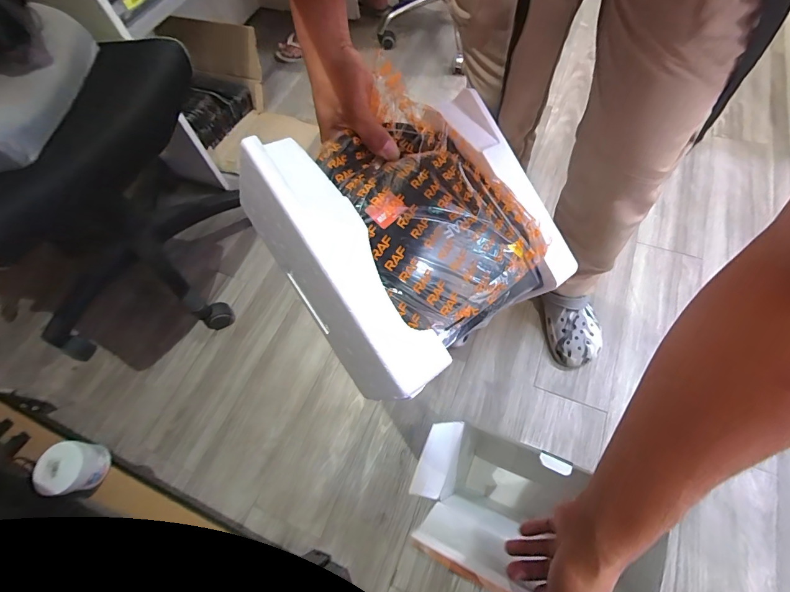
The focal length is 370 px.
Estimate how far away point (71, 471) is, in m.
0.564
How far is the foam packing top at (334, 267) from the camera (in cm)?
34.7
